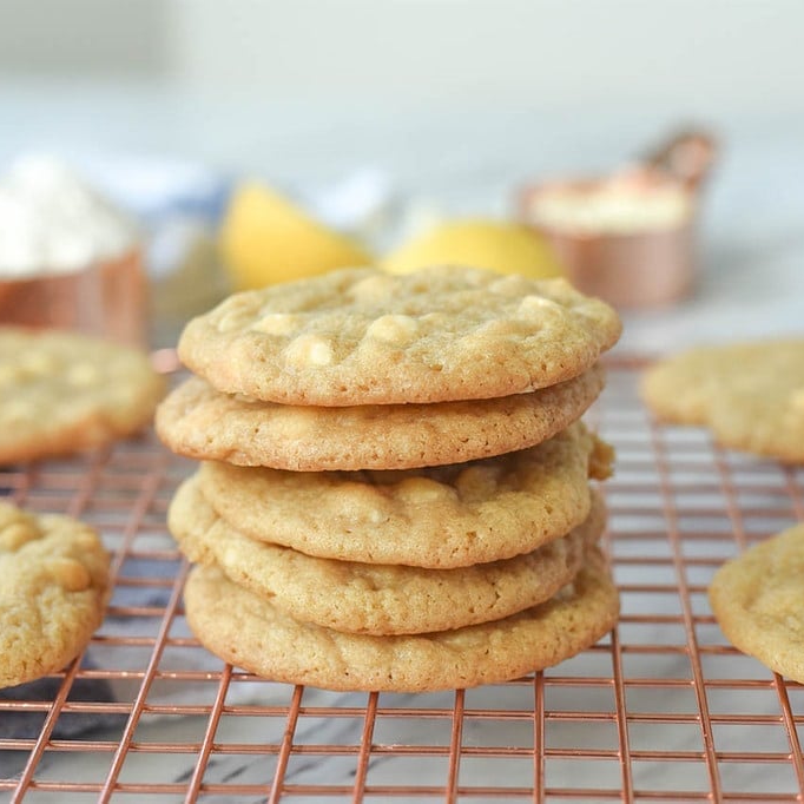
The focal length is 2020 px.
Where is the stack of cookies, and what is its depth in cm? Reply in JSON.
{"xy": [393, 478], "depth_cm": 41.6}
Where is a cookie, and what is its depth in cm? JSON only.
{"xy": [367, 428], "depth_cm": 39.7}
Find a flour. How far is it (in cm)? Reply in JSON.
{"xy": [12, 230], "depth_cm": 55.7}
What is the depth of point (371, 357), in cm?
39.6
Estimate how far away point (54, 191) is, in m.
0.567
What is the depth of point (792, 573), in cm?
42.9
